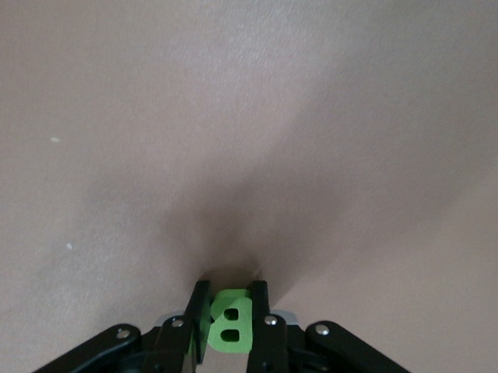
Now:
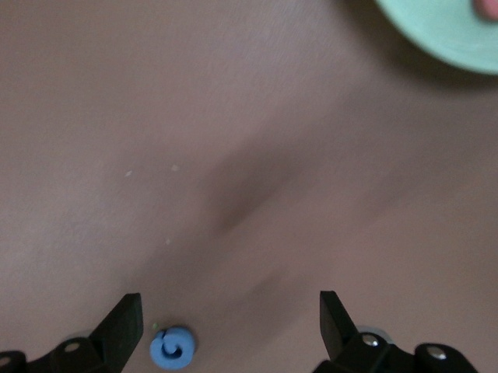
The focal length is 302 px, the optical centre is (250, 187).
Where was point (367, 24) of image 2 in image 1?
out of view
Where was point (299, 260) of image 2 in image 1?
[257, 243]
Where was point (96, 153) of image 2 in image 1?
out of view
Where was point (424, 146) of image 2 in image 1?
[391, 52]
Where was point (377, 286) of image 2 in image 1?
[373, 260]
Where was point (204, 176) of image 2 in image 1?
[100, 149]
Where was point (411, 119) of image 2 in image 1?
[364, 17]
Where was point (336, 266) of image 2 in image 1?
[310, 243]
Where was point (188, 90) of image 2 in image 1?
[51, 32]
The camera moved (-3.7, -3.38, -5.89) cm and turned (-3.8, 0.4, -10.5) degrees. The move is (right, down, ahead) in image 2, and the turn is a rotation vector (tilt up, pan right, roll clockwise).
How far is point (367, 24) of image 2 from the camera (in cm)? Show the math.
Same point in image 1: out of view, so can't triangulate
Depth ≈ 18.0 cm
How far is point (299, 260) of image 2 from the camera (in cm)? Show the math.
Same point in image 1: (257, 243)
Lens distortion: small
Without the rotation = (257, 243) rotated by (3.8, -0.4, 10.5) degrees = (246, 223)
Parallax in x = 246 − 299 = -53 px
Pixels from centre = 246 − 250 = -4 px
Depth = (focal length × move right − pixels from centre × move ahead) / parallax = (302 × (-3.7) − (-4) × (-5.89)) / (-53) = (-1117.4 − 23.56) / (-53) = -1140.96 / (-53) = 21.5 cm
